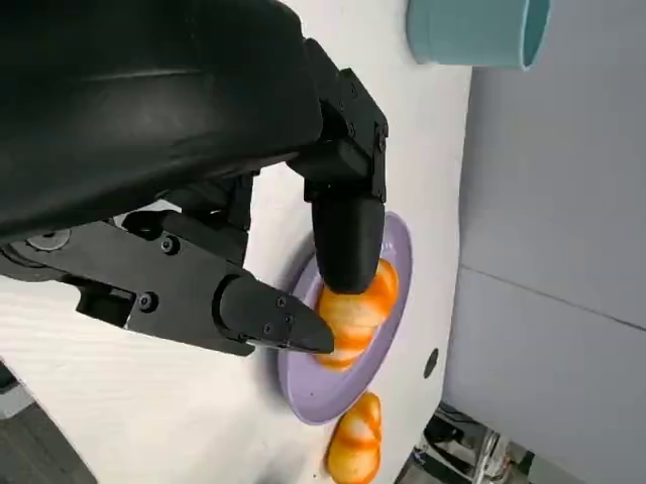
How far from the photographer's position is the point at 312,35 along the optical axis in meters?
0.26

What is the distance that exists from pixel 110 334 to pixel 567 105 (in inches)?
20.92

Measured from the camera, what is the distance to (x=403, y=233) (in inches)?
15.67

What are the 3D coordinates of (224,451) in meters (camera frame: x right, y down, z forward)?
(-0.077, 0.154, 0.291)

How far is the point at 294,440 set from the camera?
0.37m

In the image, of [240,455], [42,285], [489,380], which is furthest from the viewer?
[489,380]

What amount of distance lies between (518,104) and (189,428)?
0.52m

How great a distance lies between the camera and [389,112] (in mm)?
359

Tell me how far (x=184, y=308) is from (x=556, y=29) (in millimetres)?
533

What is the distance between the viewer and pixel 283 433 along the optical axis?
1.154 ft

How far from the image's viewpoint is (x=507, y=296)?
0.64 m

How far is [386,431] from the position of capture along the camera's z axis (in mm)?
583

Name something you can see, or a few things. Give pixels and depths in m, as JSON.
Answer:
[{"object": "plate bread", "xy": [380, 292], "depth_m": 0.335}]

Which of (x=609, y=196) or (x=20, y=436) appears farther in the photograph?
(x=20, y=436)

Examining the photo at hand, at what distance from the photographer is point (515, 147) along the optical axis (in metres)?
0.54

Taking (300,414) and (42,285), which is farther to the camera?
(300,414)

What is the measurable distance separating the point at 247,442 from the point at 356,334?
0.12 m

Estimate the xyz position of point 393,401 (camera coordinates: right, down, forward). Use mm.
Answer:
(94, 231, 575)
